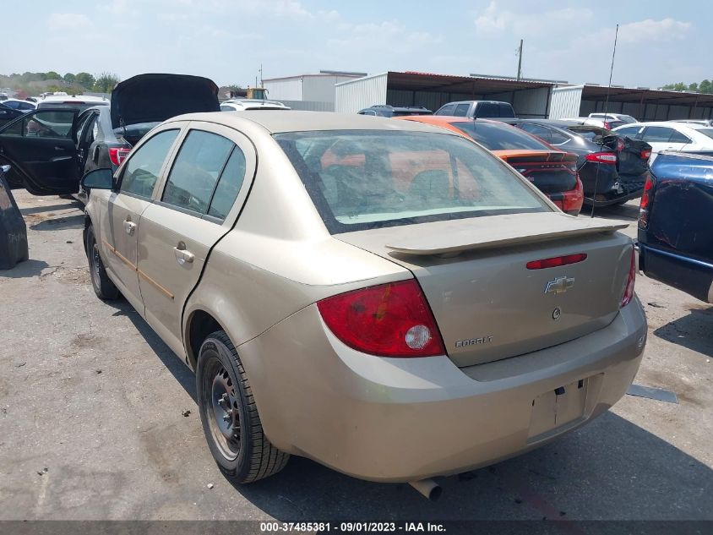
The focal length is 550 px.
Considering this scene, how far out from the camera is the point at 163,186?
325cm

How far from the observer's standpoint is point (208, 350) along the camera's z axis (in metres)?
2.57

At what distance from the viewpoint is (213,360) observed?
2594 mm

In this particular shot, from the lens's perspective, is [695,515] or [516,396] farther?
[695,515]

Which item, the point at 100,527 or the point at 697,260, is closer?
the point at 100,527

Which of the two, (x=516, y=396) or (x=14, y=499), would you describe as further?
(x=14, y=499)

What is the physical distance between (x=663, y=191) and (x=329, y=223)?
3.23 meters

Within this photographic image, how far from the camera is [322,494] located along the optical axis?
2580 millimetres

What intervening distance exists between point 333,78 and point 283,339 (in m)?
40.6

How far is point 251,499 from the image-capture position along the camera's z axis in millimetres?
2534

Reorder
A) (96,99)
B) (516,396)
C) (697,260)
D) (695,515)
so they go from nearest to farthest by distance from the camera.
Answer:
(516,396), (695,515), (697,260), (96,99)

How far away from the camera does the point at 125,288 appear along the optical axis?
3.95 m

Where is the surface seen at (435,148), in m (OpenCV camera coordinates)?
(0.43, -0.64, 2.95)

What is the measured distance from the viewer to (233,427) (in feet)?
8.34

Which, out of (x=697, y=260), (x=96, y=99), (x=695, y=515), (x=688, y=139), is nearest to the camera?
(x=695, y=515)

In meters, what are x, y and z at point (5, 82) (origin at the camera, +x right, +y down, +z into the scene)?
(-39.74, -20.95, 62.09)

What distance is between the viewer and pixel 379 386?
1819 millimetres

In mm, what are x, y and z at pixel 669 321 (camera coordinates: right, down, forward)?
(2828, 489, 4951)

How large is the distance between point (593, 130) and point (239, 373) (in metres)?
10.2

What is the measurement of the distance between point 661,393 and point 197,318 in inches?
118

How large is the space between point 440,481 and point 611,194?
8004 mm

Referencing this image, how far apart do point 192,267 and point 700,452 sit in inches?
113

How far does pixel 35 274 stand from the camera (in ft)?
19.4
